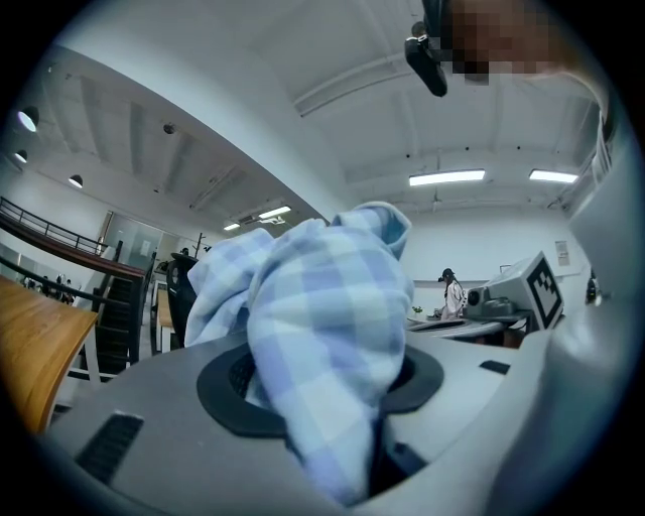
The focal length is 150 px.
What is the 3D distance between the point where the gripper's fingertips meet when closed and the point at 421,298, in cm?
363.4

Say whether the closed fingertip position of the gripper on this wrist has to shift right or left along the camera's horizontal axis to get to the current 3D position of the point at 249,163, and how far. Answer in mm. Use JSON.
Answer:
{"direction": "left", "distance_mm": 686}

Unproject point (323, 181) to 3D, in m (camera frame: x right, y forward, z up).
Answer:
(0.025, 2.202, 1.124)

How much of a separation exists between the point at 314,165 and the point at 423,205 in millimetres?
2545

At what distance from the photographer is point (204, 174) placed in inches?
122.49

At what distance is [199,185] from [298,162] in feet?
12.825

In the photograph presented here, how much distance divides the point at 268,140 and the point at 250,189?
280.7cm

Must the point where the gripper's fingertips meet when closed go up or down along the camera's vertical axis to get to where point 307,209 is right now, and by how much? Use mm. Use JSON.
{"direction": "up", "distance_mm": 677}

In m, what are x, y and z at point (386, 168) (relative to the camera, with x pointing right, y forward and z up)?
(1.215, 2.491, 1.611)

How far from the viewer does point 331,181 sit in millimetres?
2406

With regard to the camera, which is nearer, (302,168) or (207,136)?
(207,136)

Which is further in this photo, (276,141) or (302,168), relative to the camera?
(302,168)

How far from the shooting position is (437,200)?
2.415 m

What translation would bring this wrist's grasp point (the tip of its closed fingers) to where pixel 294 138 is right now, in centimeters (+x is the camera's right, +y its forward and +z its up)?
(-34.8, 154.8, 154.9)

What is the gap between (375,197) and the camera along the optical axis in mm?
3294

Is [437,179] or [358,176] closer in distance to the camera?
[437,179]

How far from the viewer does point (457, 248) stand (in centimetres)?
268.4

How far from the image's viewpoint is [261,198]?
4.070 metres

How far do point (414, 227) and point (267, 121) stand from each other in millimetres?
3489

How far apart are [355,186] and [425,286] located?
2622 millimetres

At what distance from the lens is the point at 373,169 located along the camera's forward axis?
2.624 metres

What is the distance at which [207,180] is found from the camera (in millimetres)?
3357

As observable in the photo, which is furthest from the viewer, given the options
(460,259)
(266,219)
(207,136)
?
(266,219)

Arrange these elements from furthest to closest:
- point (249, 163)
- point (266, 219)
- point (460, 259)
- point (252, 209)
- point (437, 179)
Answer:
point (252, 209)
point (266, 219)
point (460, 259)
point (437, 179)
point (249, 163)

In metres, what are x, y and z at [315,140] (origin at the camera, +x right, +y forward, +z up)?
(-0.083, 2.018, 1.764)

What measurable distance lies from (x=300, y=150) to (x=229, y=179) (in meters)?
2.632

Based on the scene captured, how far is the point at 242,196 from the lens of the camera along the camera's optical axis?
401.6 centimetres
